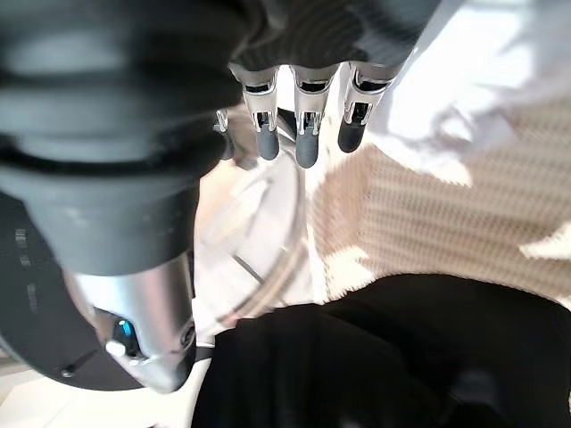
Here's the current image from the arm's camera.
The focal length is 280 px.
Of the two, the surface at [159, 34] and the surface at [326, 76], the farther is the surface at [326, 76].
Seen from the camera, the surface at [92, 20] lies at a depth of 4.0 cm.
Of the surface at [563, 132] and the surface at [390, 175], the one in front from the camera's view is the surface at [563, 132].
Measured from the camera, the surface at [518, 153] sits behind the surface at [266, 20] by 14.2 cm.
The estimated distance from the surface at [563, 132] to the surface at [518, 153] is 2.7 cm.
